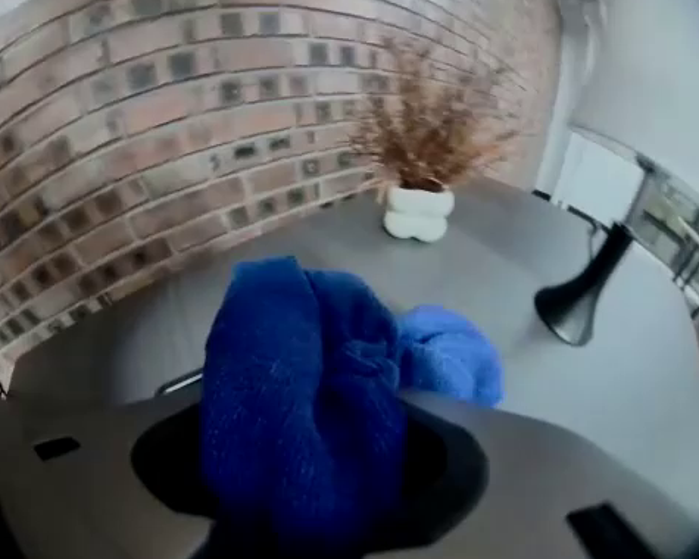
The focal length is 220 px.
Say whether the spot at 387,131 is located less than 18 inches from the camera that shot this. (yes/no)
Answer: Yes.
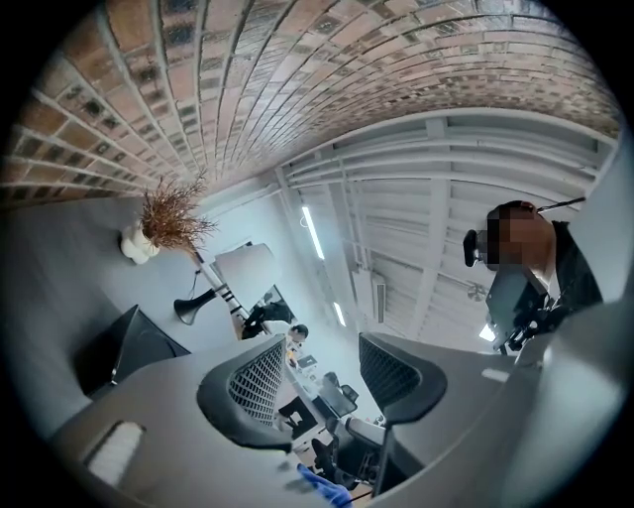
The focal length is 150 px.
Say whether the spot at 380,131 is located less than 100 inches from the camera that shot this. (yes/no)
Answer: Yes.
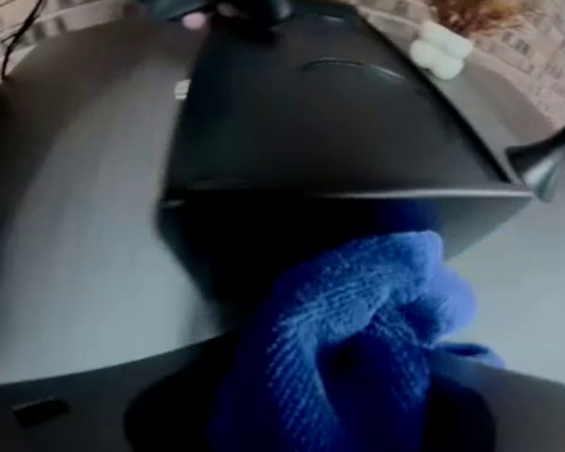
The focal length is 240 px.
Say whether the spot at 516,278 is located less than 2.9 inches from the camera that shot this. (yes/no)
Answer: No.
